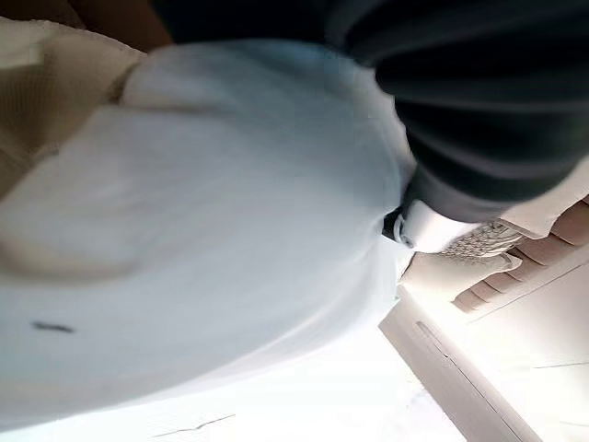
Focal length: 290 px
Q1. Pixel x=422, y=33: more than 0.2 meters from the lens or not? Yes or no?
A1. No

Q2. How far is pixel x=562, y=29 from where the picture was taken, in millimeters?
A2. 98 millimeters

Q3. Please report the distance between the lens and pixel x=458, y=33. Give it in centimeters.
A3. 11.6 centimeters

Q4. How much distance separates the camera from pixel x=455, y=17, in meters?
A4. 0.109 meters

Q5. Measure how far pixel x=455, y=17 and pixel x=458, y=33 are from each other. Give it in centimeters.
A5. 0.8 centimeters

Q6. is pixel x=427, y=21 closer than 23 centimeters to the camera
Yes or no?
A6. Yes

